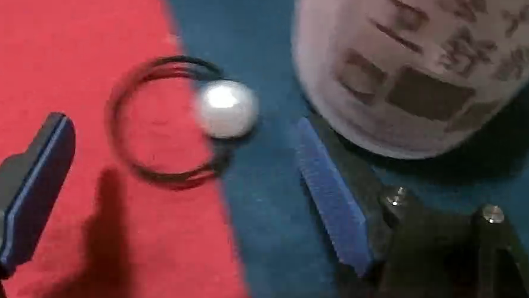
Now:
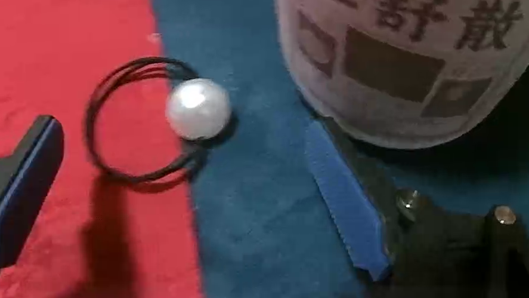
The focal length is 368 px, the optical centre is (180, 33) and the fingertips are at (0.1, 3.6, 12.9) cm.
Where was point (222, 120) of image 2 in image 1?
[252, 120]
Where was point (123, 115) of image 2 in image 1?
[145, 113]
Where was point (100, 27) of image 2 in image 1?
[113, 25]
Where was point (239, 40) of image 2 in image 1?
[257, 46]
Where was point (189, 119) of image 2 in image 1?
[221, 118]
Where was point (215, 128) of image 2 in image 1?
[245, 128]
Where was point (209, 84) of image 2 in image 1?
[237, 85]
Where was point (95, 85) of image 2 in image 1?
[114, 82]
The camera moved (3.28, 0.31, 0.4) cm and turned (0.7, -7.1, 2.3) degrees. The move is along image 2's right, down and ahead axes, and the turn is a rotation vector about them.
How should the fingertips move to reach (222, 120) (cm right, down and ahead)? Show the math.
Match in image 1: (252, 120)
Lens distortion: small
Corrected for the turn = (252, 120) rotated by (-0.7, 7.1, -2.3) degrees = (305, 124)
Parallax in x = 305 - 222 = 83 px
Pixels from centre = 305 - 180 = 125 px
Depth = (focal length * move right - pixels from centre * move ahead) / parallax = (368 * 3.28 - 125 * 0.4) / 83 = (1207.04 - 50) / 83 = 1157.04 / 83 = 13.9 cm
Right of the camera = (x - centre x) * depth / focal length = (222 - 180) * 13.9 / 368 = 1.6 cm
Down from the camera = (y - centre y) * depth / focal length = (120 - 33) * 13.9 / 368 = 3.3 cm
From the fingertips = (right, down, depth) - fingertips = (1.6, 3.3, 13.9) - (0.1, 3.6, 12.9) = (1.5, -0.3, 1.0) cm
Would closing now pinch that exact spot? maybe
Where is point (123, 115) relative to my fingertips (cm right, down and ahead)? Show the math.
Match in image 1: (145, 113)
Lens distortion: small
Corrected for the turn = (145, 113) rotated by (-0.7, 7.1, -2.3) degrees = (194, 118)
Parallax in x = 194 - 123 = 71 px
Pixels from centre = 194 - 180 = 14 px
Depth = (focal length * move right - pixels from centre * move ahead) / parallax = (368 * 3.28 - 14 * 0.4) / 71 = (1207.04 - 5.6) / 71 = 1201.44 / 71 = 16.9 cm
Right of the camera ≈ -2.7 cm
Down from the camera ≈ 3.9 cm
From the fingertips = (right, down, depth) - fingertips = (-2.7, 3.9, 16.9) - (0.1, 3.6, 12.9) = (-2.8, 0.3, 4.0) cm
Would closing now pinch that exact spot? no
